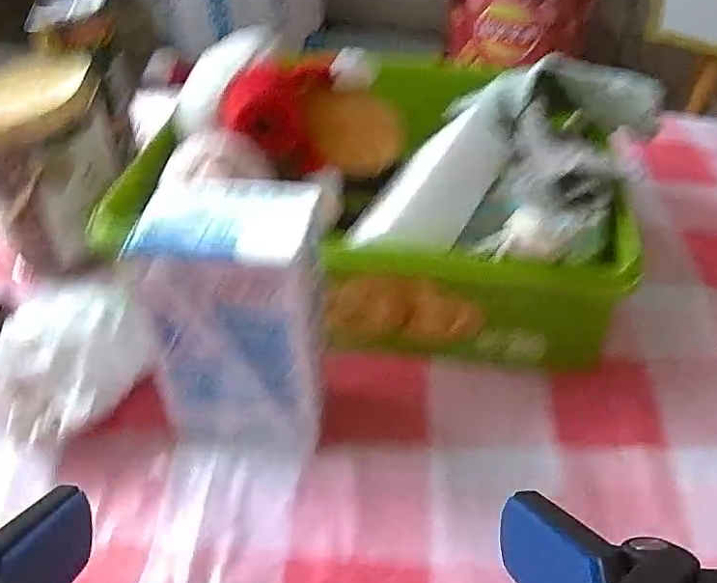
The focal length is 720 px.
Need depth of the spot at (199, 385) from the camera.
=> Around 0.281 metres
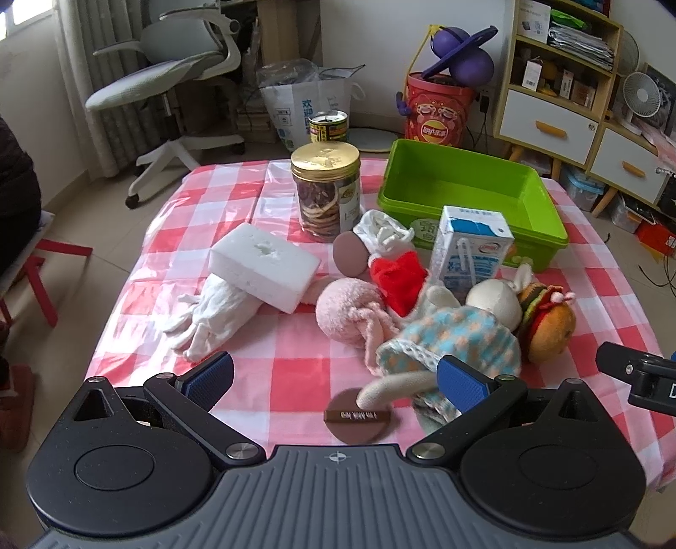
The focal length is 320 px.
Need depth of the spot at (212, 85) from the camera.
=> Around 1.428 metres
